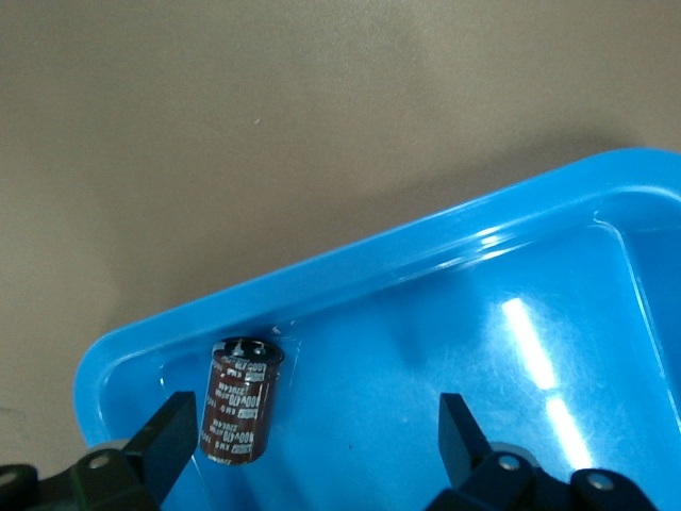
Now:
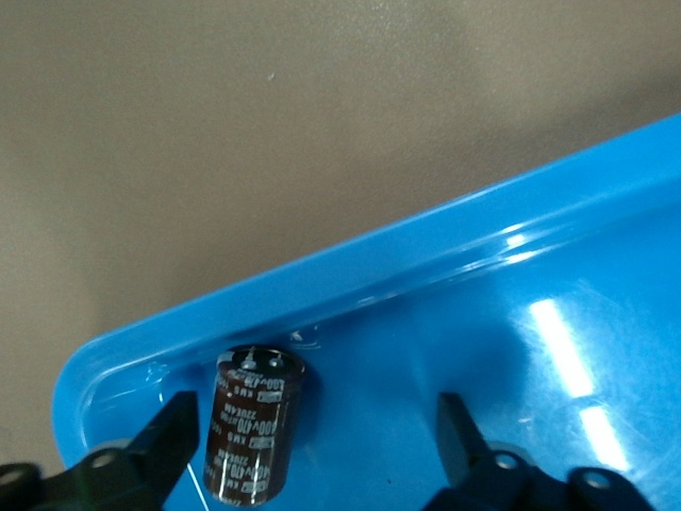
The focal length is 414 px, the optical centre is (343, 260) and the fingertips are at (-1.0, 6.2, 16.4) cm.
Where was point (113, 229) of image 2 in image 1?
[122, 240]
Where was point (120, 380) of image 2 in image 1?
[131, 365]
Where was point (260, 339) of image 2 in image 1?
[247, 332]
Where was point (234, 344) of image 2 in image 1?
[226, 336]
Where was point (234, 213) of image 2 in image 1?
[226, 230]
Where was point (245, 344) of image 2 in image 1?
[234, 336]
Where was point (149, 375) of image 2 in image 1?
[154, 362]
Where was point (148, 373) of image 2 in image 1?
[153, 360]
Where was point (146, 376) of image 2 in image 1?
[151, 363]
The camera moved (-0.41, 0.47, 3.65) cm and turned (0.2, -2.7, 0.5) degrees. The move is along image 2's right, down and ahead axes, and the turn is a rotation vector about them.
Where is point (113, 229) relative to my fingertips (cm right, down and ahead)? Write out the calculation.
Same point in image 1: (122, 240)
Lens distortion: small
With the camera's turn undone = (122, 240) rotated by (-0.2, 2.7, -0.5) degrees = (146, 244)
Parallax in x = 146 − 113 = 33 px
Pixels from centre = 146 − 343 = -197 px
Depth = (focal length × move right − pixels from centre × move ahead) ÷ parallax = (414 × (-0.41) − (-197) × 3.65) ÷ 33 = (-169.74 − (-719.05)) ÷ 33 = 549.31 ÷ 33 = 16.6 cm
Right of the camera = (x − centre x) × depth ÷ focal length = (113 − 343) × 16.6 ÷ 414 = -9.2 cm
Down from the camera = (y − centre y) × depth ÷ focal length = (229 − 260) × 16.6 ÷ 414 = -1.2 cm
From the fingertips = (right, down, depth) − fingertips = (-9.2, -1.2, 16.6) − (-1.0, 6.2, 16.4) = (-8.2, -7.4, 0.2) cm
Would the fingertips close on that exact spot? no
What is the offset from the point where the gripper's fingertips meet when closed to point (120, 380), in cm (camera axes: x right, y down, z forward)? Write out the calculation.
Same point in image 1: (131, 365)
Lens distortion: small
With the camera's turn undone = (131, 365) rotated by (-0.2, 2.7, -0.5) degrees = (156, 366)
Parallax in x = 156 − 120 = 36 px
Pixels from centre = 156 − 343 = -187 px
Depth = (focal length × move right − pixels from centre × move ahead) ÷ parallax = (414 × (-0.41) − (-187) × 3.65) ÷ 36 = (-169.74 − (-682.55)) ÷ 36 = 512.81 ÷ 36 = 14.2 cm
Right of the camera = (x − centre x) × depth ÷ focal length = (120 − 343) × 14.2 ÷ 414 = -7.6 cm
Down from the camera = (y − centre y) × depth ÷ focal length = (380 − 260) × 14.2 ÷ 414 = 4.1 cm
From the fingertips = (right, down, depth) − fingertips = (-7.6, 4.1, 14.2) − (-1.0, 6.2, 16.4) = (-6.6, -2.1, -2.2) cm
Would the fingertips close on that exact spot? no
